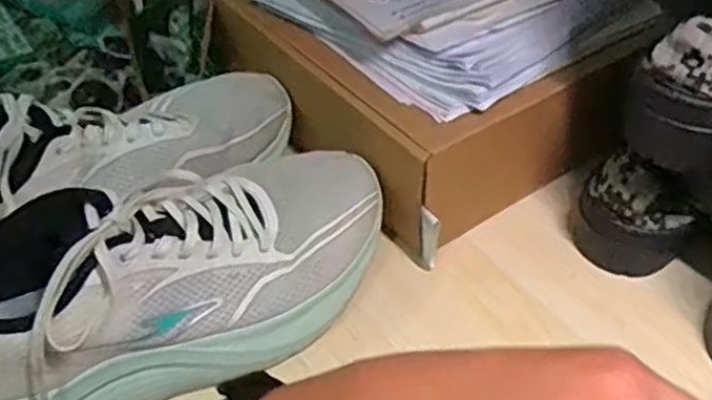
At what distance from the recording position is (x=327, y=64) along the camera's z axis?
50.2cm

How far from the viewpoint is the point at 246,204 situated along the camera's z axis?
41.6 cm

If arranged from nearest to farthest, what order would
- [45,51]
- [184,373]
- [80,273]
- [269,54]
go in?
[80,273] → [184,373] → [269,54] → [45,51]

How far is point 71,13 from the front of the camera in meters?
1.329

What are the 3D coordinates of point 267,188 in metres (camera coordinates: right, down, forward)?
(-0.053, -0.007, 0.433)

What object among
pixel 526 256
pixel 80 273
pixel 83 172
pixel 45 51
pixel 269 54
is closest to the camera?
pixel 80 273

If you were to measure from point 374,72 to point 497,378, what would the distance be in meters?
0.271

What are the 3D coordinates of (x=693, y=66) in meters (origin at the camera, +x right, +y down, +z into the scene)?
(0.167, -0.066, 0.342)

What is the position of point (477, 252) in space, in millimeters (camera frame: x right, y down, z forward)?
(83, 36, 470)

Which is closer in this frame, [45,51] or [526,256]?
[526,256]

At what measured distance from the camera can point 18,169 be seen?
39.6 centimetres

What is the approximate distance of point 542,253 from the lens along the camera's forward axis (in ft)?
1.527

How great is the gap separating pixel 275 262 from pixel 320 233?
3.1 centimetres

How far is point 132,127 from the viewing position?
452 millimetres

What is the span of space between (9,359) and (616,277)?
1.140ft

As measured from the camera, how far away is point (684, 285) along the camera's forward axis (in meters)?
0.438

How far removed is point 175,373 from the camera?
378mm

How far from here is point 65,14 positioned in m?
1.332

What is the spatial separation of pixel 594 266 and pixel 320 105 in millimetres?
218

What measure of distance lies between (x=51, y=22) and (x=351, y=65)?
99.7cm

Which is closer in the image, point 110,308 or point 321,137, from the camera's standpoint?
point 110,308

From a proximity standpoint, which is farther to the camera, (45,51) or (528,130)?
(45,51)
